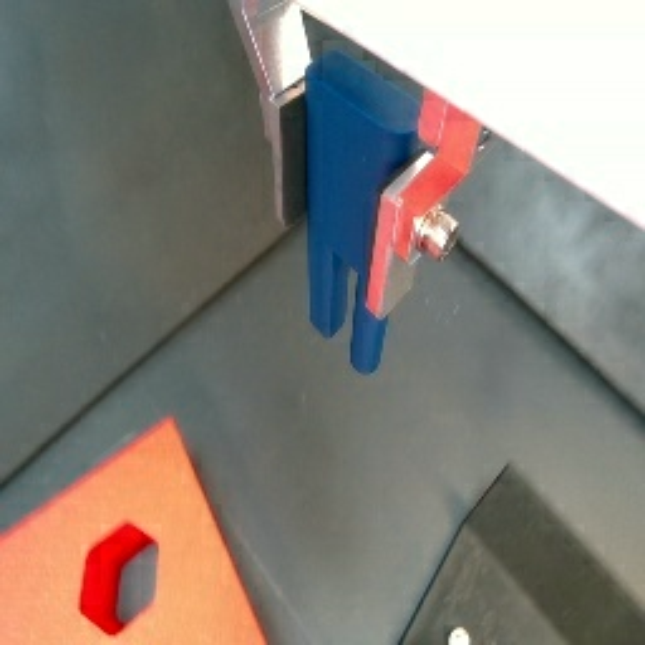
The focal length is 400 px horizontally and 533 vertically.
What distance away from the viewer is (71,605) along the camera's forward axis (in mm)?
172

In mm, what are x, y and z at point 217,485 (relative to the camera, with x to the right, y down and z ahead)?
(-61, 75, 247)

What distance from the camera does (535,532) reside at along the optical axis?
8.95 inches

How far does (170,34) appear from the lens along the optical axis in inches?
10.08

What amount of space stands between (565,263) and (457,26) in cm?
28.8

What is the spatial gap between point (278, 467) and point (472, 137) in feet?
0.661

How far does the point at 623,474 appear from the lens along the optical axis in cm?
27.8

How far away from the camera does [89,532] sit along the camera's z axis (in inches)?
7.25

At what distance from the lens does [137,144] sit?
0.252 meters

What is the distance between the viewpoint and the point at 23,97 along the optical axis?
0.215 m

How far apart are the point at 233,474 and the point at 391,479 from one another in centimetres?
10.3

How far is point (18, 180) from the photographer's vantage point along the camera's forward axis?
0.714 feet

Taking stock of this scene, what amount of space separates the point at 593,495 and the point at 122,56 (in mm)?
378

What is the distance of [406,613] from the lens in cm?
22.9

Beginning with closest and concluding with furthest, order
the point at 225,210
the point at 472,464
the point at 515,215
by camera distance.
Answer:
the point at 472,464
the point at 225,210
the point at 515,215

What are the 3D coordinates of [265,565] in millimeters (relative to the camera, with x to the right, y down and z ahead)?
(-29, 107, 232)

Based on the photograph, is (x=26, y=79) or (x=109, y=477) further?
(x=26, y=79)

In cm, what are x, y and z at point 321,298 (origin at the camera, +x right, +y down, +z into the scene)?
(0.3, -0.9, 18.0)

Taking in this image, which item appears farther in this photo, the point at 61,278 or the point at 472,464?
the point at 472,464

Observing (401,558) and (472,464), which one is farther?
(472,464)

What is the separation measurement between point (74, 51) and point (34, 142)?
0.046 metres

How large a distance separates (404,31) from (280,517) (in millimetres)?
215

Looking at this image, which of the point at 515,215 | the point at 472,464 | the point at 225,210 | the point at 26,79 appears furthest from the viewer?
the point at 515,215
